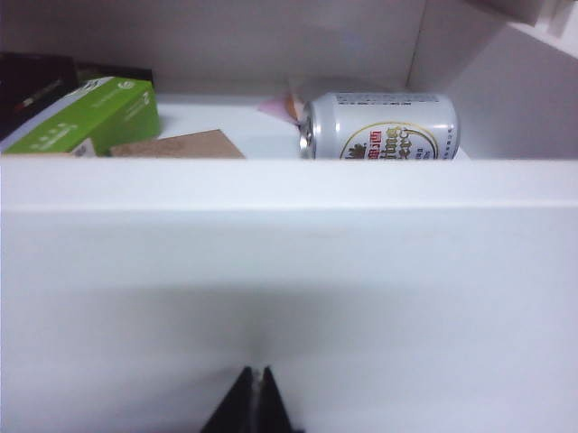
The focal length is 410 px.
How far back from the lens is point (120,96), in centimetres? about 30.8 centimetres
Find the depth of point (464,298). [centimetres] about 10.5 centimetres
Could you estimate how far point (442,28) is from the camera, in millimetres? about 403 millimetres
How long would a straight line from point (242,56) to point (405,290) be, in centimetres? about 40.6 centimetres
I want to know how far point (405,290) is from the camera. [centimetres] about 10.3 centimetres
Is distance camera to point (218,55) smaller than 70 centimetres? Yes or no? yes
